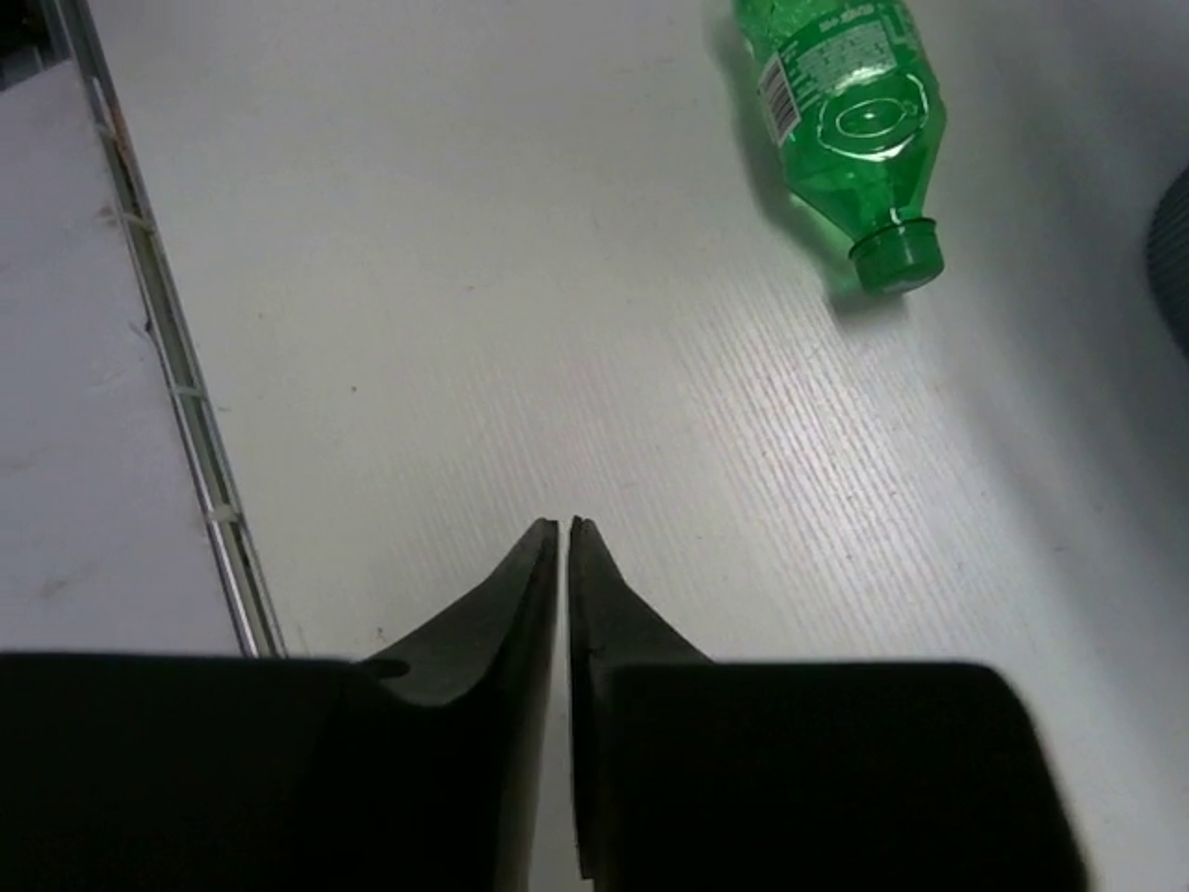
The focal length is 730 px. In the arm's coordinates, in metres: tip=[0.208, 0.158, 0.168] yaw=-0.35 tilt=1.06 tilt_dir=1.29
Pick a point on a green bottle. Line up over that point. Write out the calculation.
Green bottle: pixel (848, 84)
Going straight down, the gripper lands at: (622, 560)
Offset right in the picture ~ 0.084 m
Offset up in the picture ~ 0.166 m
Picture right, in the arm's axes = (cos(yaw), sin(yaw)) = (cos(-0.35), sin(-0.35)) = (0.939, -0.343)
Picture up, in the arm's axes = (-sin(yaw), cos(yaw)) = (0.343, 0.939)
Move = offset right * picture right + offset up * picture up = 0.084 * (0.939, -0.343) + 0.166 * (0.343, 0.939) = (0.136, 0.127) m
Goal = tip + move = (0.208, 0.158) + (0.136, 0.127) = (0.344, 0.285) m
Distance to move = sqrt(0.136**2 + 0.127**2) = 0.186 m
Lined up already (within 0.02 m)? 0.186 >= 0.02, so no
